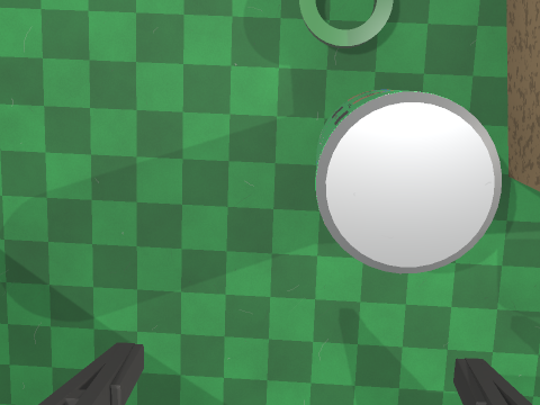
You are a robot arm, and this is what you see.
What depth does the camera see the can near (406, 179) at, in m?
Roughly 0.237 m.
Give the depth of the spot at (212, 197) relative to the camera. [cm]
35.8 cm.
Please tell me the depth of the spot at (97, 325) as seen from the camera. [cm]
Maybe 37.9 cm.
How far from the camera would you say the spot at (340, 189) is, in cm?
Maybe 24.0 cm.
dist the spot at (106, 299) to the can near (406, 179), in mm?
It's about 218 mm.
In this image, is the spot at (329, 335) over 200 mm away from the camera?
Yep
